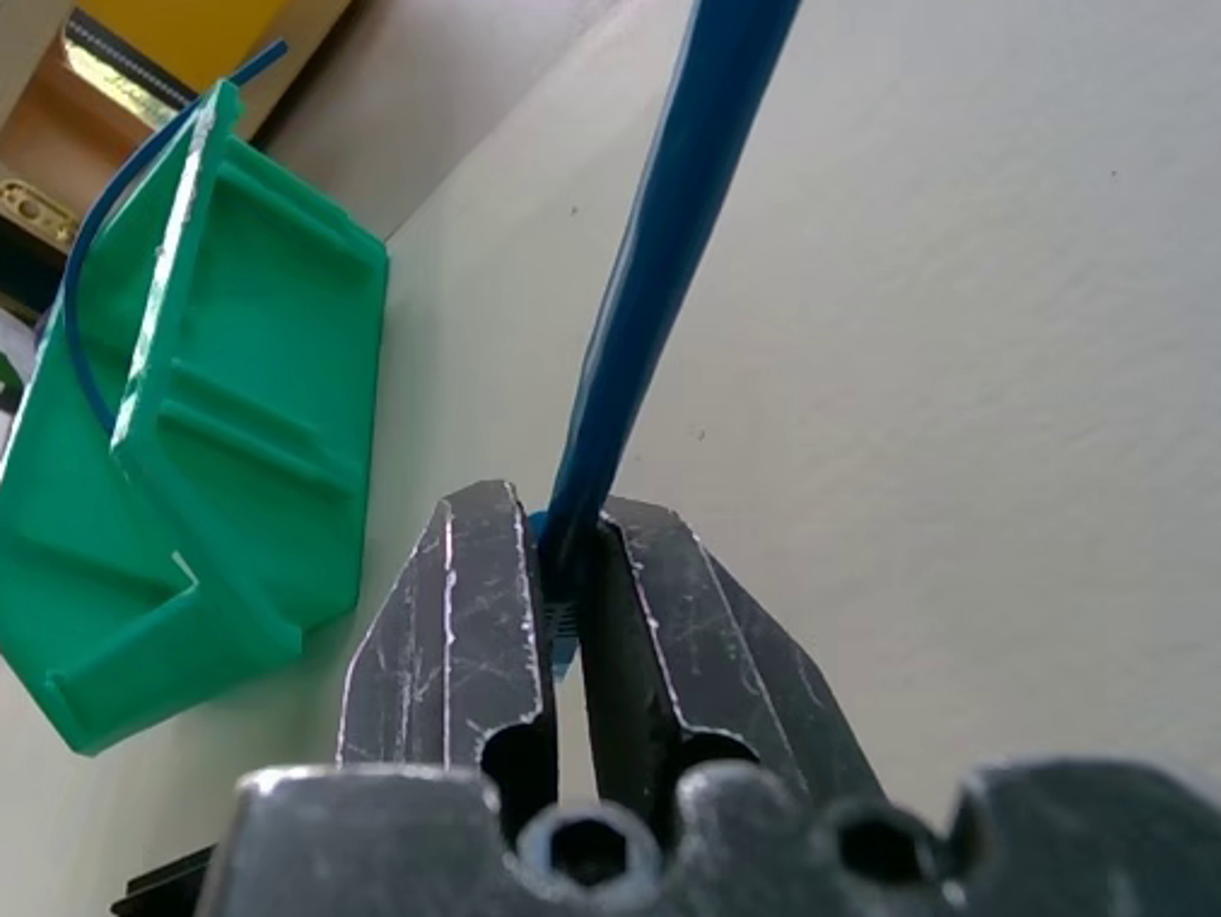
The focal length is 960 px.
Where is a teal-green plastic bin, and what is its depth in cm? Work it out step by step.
Position in the image: (117, 570)
Endpoints: (105, 747), (298, 181)
Span in the image = √((298 - 105)² + (747 - 181)²) = 598 px
Real span ≈ 18.7 cm
Distance = focal length × real span / span in the image = 960 × 18.7 / 598 = 30.0 cm
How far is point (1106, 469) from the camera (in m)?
0.130
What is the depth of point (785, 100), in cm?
21.3
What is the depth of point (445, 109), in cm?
36.1
